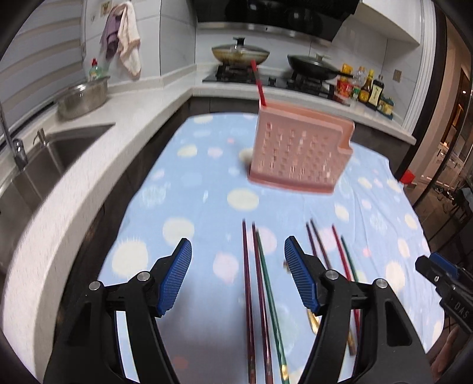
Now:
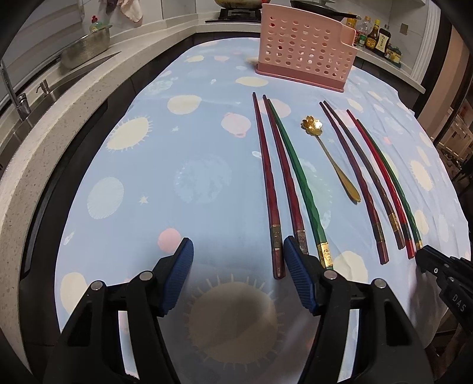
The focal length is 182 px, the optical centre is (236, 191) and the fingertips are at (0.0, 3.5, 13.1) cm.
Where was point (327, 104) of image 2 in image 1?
[312, 225]
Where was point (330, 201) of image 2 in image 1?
[296, 333]
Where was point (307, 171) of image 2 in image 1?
[280, 314]
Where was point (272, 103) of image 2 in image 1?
[260, 234]
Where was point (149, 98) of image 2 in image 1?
[144, 214]
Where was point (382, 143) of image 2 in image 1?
[360, 258]
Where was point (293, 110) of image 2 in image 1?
[278, 242]
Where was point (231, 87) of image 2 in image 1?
[222, 209]
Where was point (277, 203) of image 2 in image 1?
[254, 342]
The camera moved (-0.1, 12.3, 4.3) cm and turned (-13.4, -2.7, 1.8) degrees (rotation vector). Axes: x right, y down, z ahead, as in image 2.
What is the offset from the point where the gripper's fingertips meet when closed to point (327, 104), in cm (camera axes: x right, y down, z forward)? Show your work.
Match in image 1: (312, 225)
Lens distortion: too large to triangulate
Estimated depth ≈ 23.9 cm
Right of the camera ≈ 14.3 cm
Down from the camera ≈ -13.8 cm
From the fingertips = (right, down, depth) − fingertips = (14.3, -13.8, 23.9) − (0.0, 3.5, 13.1) = (14.3, -17.3, 10.8) cm
Between the fingers? no
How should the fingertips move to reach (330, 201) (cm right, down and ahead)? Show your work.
Match in image 1: (296, 333)
Lens distortion: too large to triangulate
Estimated depth ≈ 15.0 cm
Right of the camera ≈ 8.5 cm
Down from the camera ≈ 0.8 cm
From the fingertips = (right, down, depth) − fingertips = (8.5, 0.8, 15.0) − (0.0, 3.5, 13.1) = (8.5, -2.7, 1.9) cm
Between the fingers? no
